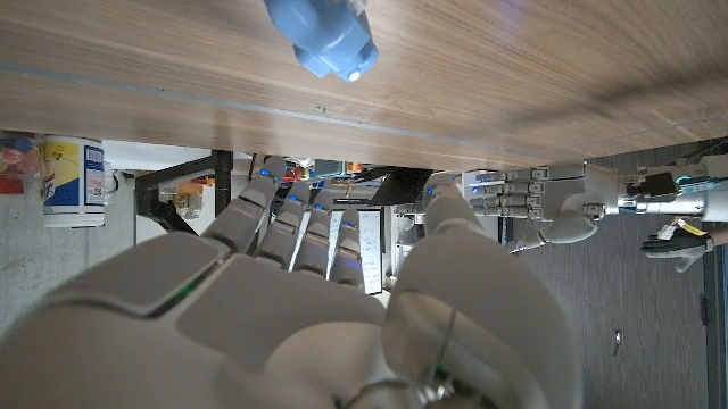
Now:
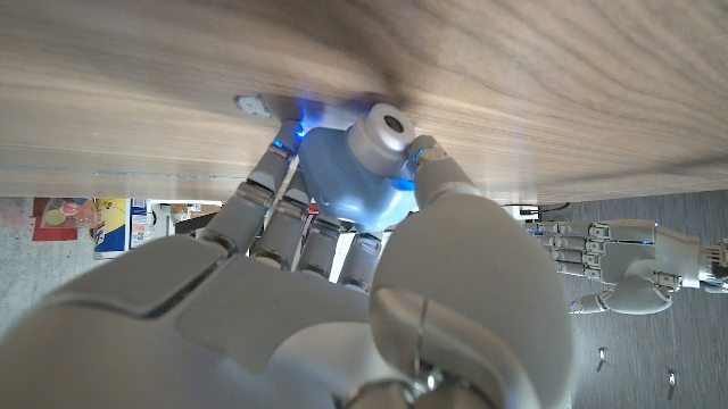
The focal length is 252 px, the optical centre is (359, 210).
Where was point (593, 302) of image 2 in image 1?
[534, 237]
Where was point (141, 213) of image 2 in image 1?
[97, 167]
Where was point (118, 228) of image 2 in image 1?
[71, 182]
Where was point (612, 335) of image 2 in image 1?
[569, 301]
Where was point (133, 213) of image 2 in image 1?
[88, 167]
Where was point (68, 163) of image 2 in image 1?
out of view
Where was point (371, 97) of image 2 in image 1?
out of view
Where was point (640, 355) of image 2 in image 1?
[593, 317]
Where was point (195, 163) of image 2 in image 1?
[132, 54]
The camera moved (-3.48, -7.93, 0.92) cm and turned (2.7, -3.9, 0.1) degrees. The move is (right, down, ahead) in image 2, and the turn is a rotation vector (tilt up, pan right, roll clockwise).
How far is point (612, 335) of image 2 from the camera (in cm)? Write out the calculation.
Same point in image 1: (569, 301)
Lens distortion: small, but non-square pixels can throw off triangulation
Estimated depth ≈ 159.7 cm
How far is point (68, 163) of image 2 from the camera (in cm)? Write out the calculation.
Same point in image 1: out of view, so can't triangulate
Estimated depth ≈ 23.4 cm
